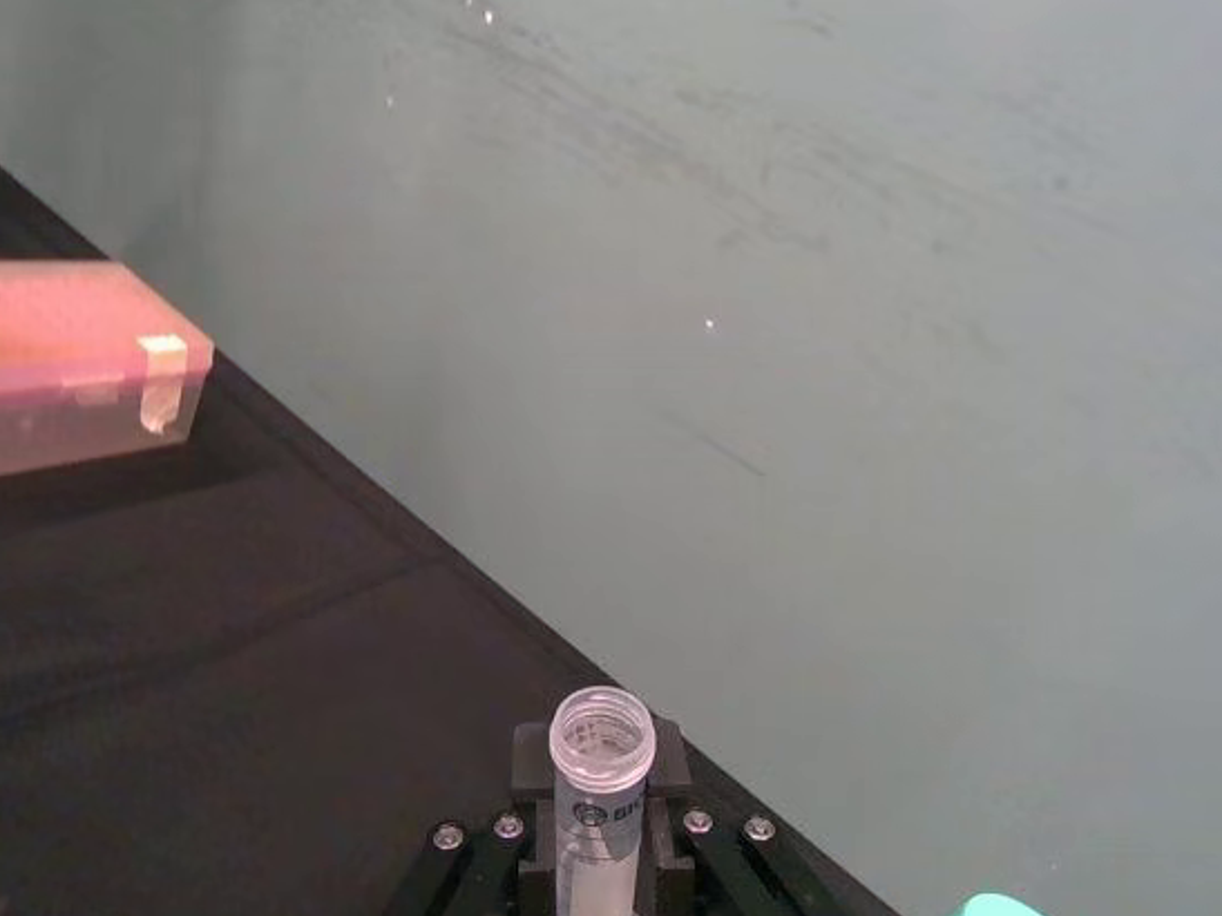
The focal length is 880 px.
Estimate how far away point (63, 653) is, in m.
0.30
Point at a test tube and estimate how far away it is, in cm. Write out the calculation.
Location: (602, 731)
Edge pixels: (555, 807), (642, 807)
Apparent span = 642 - 555 = 87 px
Physical span ≈ 1.4 cm
Depth = focal length × physical span / apparent span = 880 × 1.4 / 87 = 14.2 cm
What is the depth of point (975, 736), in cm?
65.6
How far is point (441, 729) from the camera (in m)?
0.34
